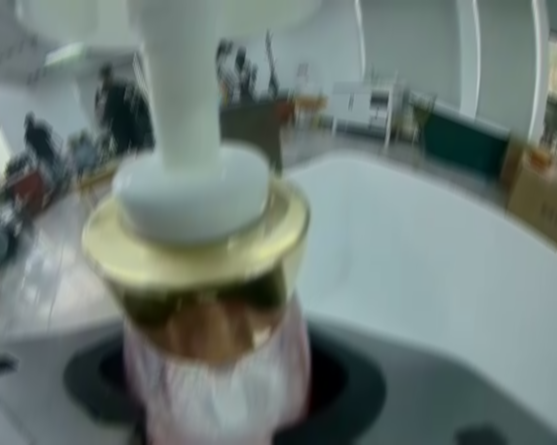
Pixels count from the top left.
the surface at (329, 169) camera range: 0.681 m
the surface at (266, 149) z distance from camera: 1.561 m
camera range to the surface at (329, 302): 0.760 m
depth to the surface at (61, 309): 0.724 m
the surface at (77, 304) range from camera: 0.787 m
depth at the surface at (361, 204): 0.730 m
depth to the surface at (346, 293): 0.787 m
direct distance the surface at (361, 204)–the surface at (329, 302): 0.389 m
